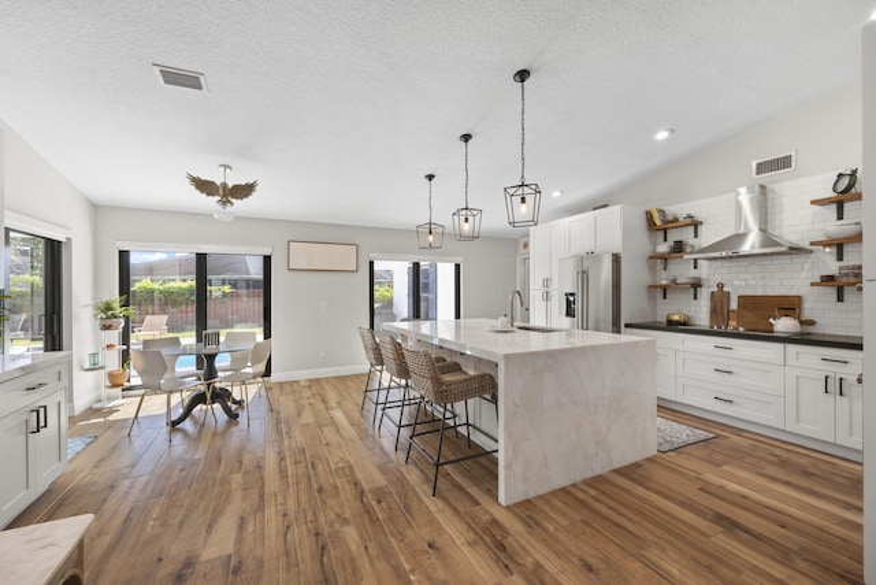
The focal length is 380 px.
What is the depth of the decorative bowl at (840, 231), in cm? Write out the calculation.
Endpoints: (823, 233), (862, 227)
True size ≈ 32.1 cm
Size in the image = √((862 − 823)² + (233 − 227)²) = 39 px
Distance from the camera = focal length × true size ÷ size in the image = 380 × 32.1 ÷ 39 = 312.8 cm
